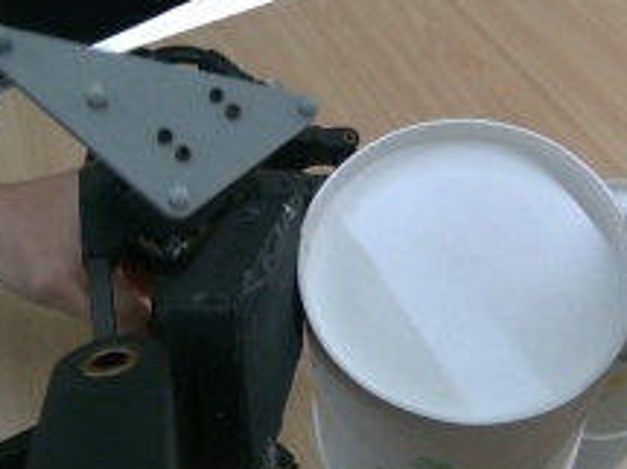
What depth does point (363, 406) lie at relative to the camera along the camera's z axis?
89 mm

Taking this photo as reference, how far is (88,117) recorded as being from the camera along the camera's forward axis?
0.637ft

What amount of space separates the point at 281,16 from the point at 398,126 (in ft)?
0.58

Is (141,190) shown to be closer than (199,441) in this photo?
No

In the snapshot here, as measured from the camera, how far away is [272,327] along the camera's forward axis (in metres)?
0.08

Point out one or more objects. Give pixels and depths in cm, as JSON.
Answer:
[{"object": "single white paper cup", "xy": [465, 292], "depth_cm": 8.9}]

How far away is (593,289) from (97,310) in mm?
184

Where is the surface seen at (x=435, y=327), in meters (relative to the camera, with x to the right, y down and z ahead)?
(0.017, 0.013, 0.087)

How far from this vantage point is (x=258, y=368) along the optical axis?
78 millimetres

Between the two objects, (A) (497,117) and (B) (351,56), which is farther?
(B) (351,56)

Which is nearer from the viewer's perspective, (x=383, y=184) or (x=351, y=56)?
(x=383, y=184)

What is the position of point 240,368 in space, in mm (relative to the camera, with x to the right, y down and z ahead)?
(-8, 15, 73)

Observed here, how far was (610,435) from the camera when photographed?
227mm

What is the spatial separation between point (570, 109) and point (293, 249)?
0.42 metres

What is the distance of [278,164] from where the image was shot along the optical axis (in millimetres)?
270

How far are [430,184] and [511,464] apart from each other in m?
0.04

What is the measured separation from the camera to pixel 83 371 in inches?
2.78

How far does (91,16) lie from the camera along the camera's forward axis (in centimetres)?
128.7
